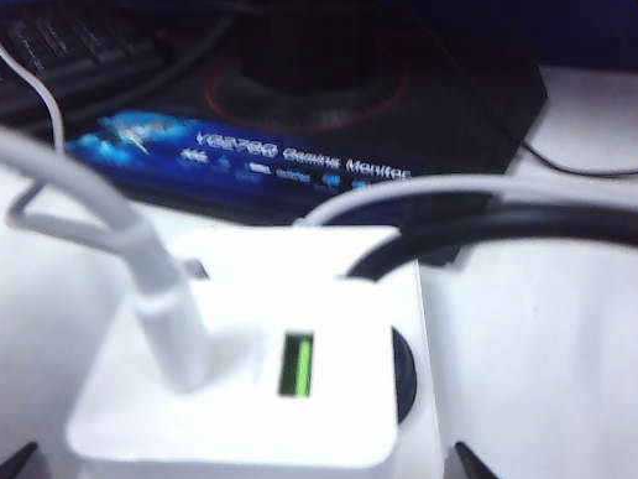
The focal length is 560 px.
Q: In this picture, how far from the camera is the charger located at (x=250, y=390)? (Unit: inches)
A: 3.0 in.
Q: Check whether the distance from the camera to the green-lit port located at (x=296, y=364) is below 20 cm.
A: Yes.
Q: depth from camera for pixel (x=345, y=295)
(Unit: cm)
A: 8.9 cm.
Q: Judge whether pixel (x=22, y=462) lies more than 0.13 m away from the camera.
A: No.
